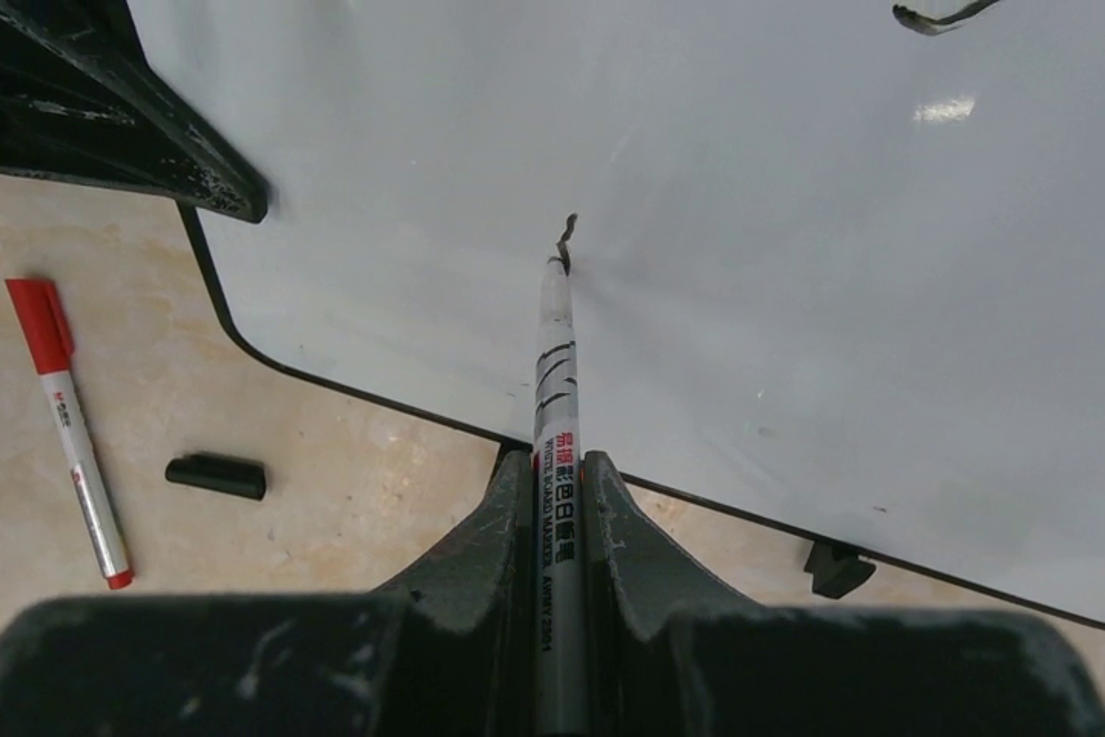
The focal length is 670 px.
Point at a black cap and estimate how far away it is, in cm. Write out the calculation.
Pixel: (223, 475)
Endpoints: (168, 462), (266, 483)
Size in the image = √((266 − 168)² + (483 − 462)²) = 100 px
Physical size ≈ 4.4 cm
Distance = focal length × physical size / size in the image = 670 × 4.4 / 100 = 29.5 cm
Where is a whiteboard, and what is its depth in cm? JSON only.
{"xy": [901, 277], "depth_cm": 16.6}
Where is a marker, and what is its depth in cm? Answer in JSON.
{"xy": [34, 295], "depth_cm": 27.9}
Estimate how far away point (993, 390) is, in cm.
18.9
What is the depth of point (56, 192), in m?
0.281
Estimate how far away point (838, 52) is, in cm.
12.8
